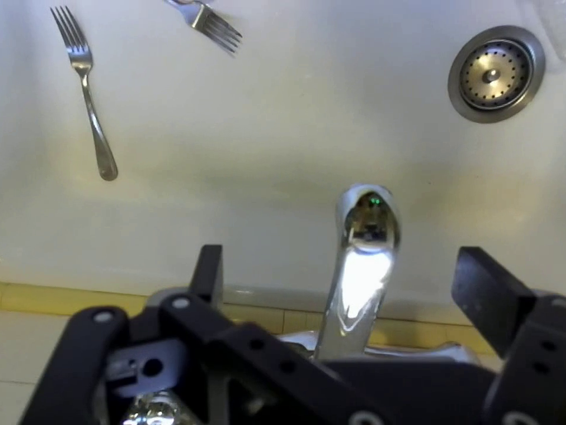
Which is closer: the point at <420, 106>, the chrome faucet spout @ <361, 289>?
the chrome faucet spout @ <361, 289>

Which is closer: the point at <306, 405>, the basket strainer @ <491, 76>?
the point at <306, 405>

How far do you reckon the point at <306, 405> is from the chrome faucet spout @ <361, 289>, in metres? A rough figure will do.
0.15 metres

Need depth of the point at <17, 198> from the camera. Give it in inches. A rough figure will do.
19 inches

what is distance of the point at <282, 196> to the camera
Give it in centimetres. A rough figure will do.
59 centimetres

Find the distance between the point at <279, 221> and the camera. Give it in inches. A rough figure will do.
23 inches

